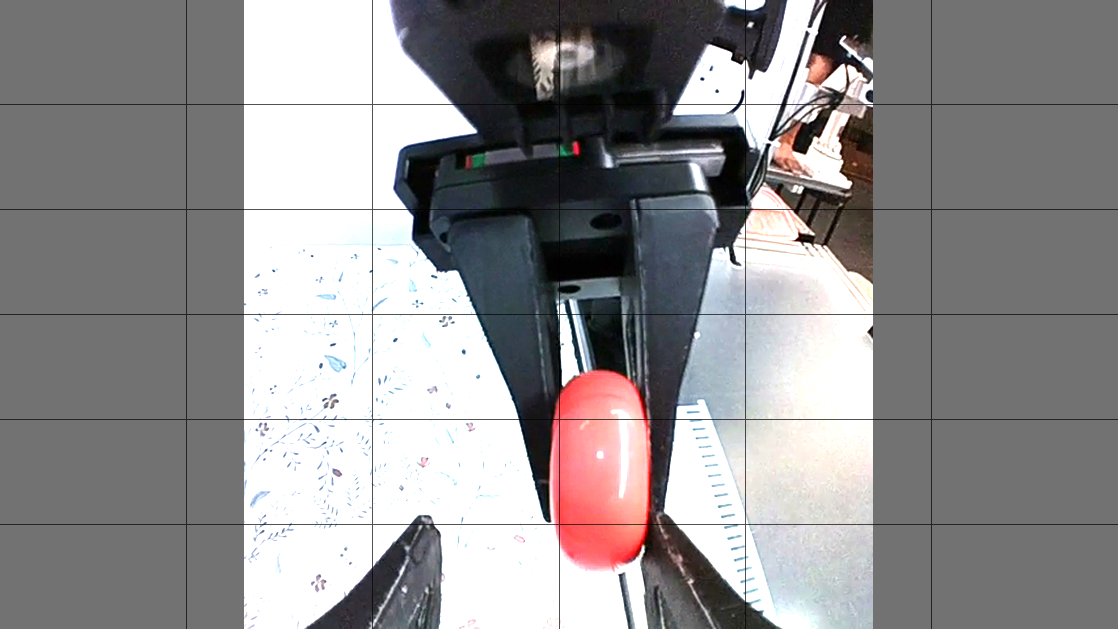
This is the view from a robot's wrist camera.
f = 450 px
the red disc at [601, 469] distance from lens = 0.083m
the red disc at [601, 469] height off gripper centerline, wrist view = 0.023m up
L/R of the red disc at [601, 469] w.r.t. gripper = right
